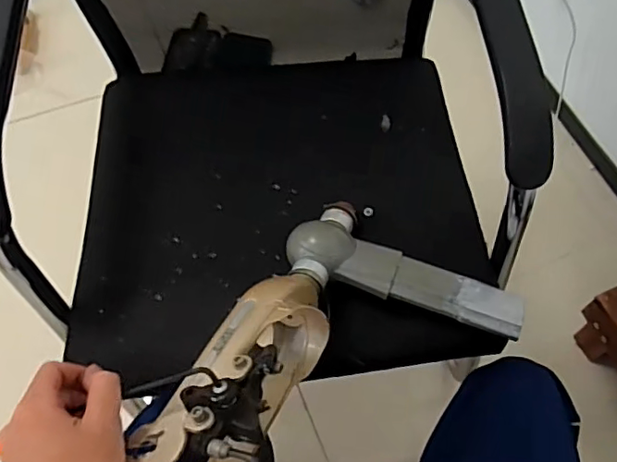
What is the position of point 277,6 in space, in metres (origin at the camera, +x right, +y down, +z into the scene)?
(-0.083, -0.618, 1.580)

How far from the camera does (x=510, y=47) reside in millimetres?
518

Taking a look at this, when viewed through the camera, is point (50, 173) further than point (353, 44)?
No

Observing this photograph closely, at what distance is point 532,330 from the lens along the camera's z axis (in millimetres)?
1088

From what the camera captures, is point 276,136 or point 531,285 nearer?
point 276,136

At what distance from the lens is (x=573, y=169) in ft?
3.90

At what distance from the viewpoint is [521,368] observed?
54.9cm

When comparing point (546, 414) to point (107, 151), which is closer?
point (546, 414)

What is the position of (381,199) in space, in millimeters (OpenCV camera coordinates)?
(90, -39, 683)

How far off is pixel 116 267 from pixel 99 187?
129mm

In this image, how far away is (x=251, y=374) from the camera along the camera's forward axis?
0.44 meters

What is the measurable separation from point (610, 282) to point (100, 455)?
1004mm

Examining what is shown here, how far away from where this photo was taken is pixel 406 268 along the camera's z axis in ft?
1.98

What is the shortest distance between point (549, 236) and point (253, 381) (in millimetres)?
880

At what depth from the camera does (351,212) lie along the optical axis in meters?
0.66

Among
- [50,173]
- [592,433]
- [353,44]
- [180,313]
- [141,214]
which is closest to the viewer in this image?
[180,313]

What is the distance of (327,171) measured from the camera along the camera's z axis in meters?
0.72

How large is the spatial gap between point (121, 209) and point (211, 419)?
38.2 centimetres

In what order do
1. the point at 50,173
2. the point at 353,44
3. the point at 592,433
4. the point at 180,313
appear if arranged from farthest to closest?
the point at 353,44
the point at 50,173
the point at 592,433
the point at 180,313

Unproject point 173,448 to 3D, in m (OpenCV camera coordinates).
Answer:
(-0.094, 0.154, 0.413)

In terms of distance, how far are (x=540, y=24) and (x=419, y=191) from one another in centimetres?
68.1

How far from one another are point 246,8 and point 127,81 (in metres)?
0.84

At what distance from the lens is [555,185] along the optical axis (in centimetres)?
117.1
